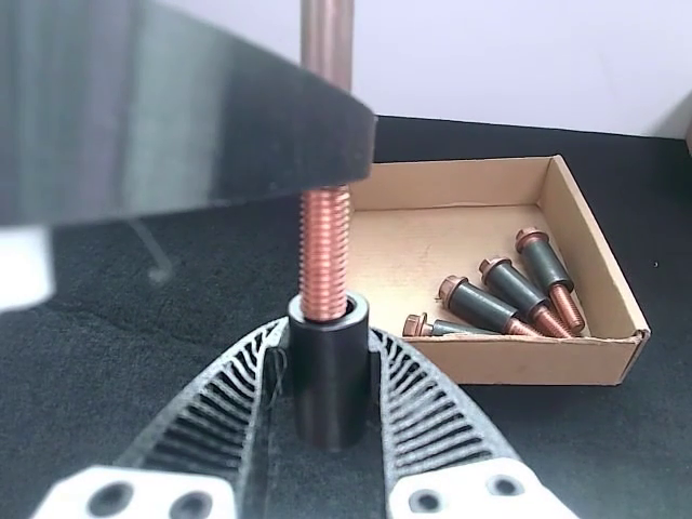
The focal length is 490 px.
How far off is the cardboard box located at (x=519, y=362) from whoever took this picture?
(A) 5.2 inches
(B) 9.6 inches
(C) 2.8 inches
B
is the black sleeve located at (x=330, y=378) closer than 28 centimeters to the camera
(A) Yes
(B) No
A
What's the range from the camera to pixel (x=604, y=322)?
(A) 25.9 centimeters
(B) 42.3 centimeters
A
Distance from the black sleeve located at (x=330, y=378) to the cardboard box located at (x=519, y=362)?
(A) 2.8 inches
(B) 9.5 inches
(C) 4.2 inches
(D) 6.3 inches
D
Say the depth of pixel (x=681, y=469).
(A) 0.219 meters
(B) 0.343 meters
A
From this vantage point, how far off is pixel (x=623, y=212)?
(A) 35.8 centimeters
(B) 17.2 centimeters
A
